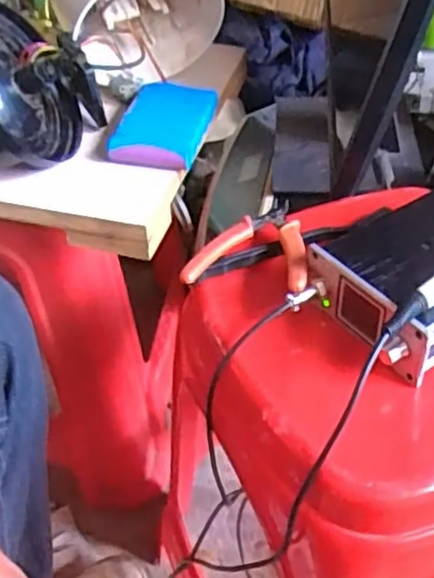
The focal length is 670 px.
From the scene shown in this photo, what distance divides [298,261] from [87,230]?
0.163m

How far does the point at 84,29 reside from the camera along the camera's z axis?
57.8 cm

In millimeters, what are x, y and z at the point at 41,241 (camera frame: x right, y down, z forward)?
(-152, -42, 594)

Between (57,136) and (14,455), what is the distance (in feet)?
0.861

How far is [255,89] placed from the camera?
1.153 meters

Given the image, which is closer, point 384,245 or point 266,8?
point 384,245

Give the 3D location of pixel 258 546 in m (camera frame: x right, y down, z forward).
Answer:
(0.050, 0.300, 0.807)

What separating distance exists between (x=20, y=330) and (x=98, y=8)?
28.2cm

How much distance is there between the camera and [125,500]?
2.754ft

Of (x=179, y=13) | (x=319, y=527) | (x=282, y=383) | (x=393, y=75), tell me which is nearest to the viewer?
(x=319, y=527)

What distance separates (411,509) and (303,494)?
2.37 inches

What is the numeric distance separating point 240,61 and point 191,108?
0.425ft

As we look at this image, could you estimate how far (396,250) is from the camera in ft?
1.471

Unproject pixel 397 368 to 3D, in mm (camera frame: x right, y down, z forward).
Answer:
(112, 49, 415)

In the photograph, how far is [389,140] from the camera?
2.680 ft

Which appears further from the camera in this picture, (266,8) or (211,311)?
(266,8)

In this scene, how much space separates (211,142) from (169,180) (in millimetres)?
688

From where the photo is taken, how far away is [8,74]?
0.515 metres

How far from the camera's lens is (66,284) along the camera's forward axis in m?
0.630

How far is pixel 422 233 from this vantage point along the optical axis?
0.459 m

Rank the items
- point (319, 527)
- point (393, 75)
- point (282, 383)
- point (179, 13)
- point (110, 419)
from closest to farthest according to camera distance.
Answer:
point (319, 527) < point (282, 383) < point (393, 75) < point (179, 13) < point (110, 419)

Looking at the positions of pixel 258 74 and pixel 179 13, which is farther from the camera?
pixel 258 74

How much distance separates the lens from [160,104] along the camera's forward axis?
0.587 metres
